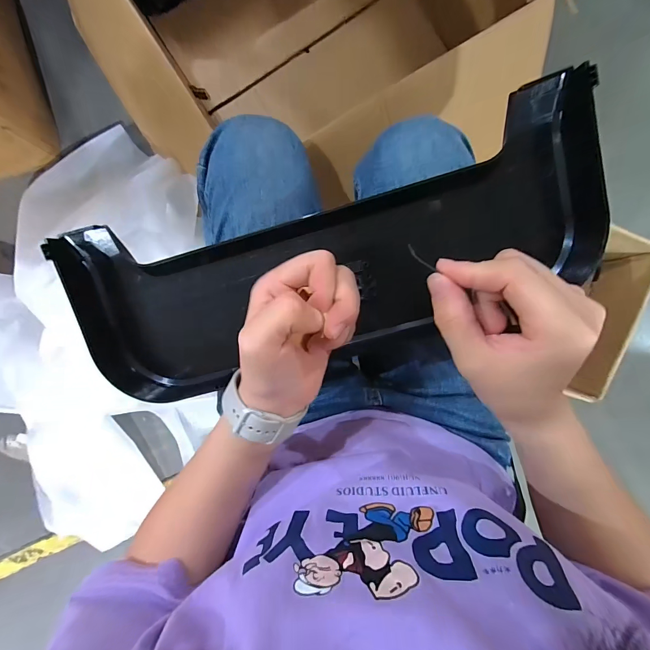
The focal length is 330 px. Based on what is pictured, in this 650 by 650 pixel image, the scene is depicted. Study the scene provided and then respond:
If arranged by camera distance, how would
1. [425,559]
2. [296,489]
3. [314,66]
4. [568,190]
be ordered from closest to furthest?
[425,559], [296,489], [568,190], [314,66]

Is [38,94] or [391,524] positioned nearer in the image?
[391,524]

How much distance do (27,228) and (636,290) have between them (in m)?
1.230

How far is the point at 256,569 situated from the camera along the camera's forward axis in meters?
0.187

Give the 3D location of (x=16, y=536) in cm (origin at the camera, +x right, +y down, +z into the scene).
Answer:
(-97.0, 66.5, 104.0)

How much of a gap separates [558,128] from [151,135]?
69.7 centimetres

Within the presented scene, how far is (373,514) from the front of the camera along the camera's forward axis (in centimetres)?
21.9

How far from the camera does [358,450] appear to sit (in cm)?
29.7

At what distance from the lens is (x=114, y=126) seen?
0.721 m

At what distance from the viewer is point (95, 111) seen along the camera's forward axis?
741mm

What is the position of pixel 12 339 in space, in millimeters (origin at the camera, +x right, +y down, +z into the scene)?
(-639, 31, 676)

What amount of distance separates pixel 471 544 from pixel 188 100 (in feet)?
2.087

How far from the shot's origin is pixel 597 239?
0.285 metres

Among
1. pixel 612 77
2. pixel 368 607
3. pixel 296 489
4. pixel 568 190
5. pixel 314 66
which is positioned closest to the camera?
pixel 368 607

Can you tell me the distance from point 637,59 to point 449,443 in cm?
112.0

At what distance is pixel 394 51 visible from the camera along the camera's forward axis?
66.1 cm

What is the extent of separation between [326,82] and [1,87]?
0.605 metres

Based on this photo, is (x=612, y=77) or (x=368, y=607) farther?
(x=612, y=77)

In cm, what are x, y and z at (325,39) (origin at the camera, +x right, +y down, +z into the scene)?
(0.1, -58.5, 67.8)

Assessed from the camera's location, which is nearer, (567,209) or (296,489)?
(296,489)

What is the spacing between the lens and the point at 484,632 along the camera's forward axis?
14.7cm

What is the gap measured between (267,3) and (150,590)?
3.368 feet

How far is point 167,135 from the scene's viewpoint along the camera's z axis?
61.8cm
